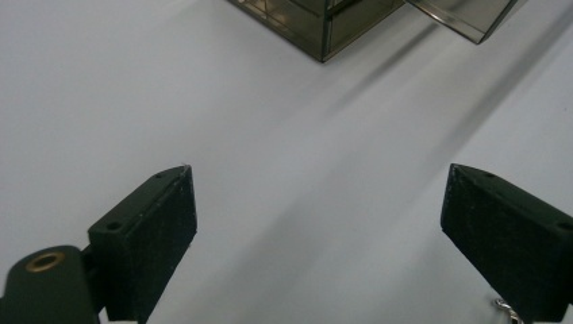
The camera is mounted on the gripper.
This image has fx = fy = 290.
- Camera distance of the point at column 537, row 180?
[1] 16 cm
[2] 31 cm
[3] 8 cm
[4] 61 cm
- 1
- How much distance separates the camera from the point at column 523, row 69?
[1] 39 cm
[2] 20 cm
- 2
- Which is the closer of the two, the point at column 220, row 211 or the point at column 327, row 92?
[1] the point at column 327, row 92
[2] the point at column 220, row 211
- 2
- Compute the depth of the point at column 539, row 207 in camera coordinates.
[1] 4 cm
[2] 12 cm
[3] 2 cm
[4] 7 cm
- 4
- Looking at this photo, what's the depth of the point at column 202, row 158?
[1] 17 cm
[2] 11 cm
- 1
